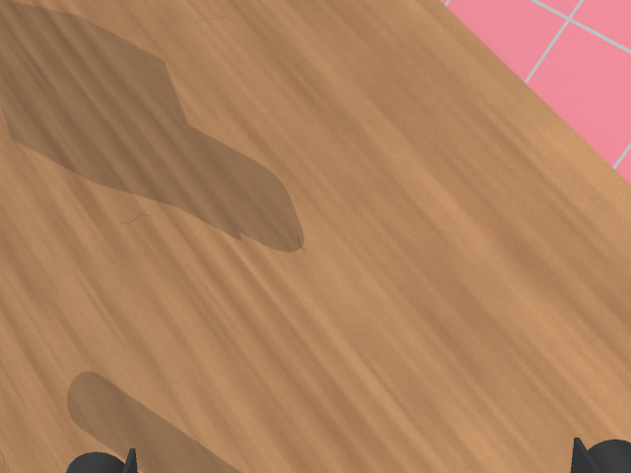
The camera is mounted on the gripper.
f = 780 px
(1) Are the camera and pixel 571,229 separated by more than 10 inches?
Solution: no
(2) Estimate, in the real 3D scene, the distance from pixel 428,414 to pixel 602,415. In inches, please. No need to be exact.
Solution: Between pixel 428,414 and pixel 602,415, the distance is 2 inches.
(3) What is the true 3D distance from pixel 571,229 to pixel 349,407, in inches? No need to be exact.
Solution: A string stretched from pixel 571,229 to pixel 349,407 would measure 3 inches.
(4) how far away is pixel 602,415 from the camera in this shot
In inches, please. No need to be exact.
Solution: The photo places pixel 602,415 at a depth of 8 inches.
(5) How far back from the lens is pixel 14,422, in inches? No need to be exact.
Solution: Pixel 14,422 sits 11 inches from the camera.
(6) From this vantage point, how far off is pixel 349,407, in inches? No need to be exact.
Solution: Pixel 349,407 lies at roughly 9 inches from the camera.
